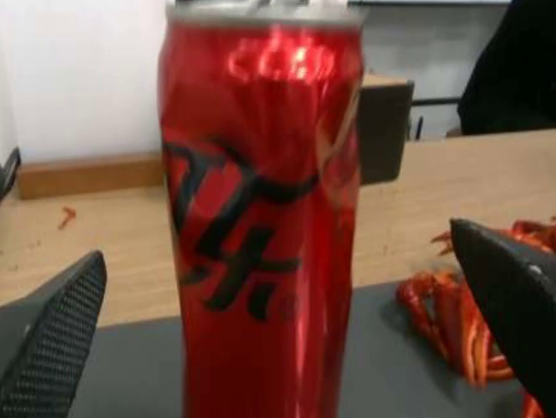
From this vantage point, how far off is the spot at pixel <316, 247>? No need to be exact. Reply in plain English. Somewhere near 4 inches.
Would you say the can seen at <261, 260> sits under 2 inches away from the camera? no
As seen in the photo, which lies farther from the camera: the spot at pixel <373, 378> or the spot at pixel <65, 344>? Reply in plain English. The spot at pixel <373, 378> is farther.
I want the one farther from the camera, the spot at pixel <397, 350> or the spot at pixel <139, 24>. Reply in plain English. The spot at pixel <139, 24> is deeper.
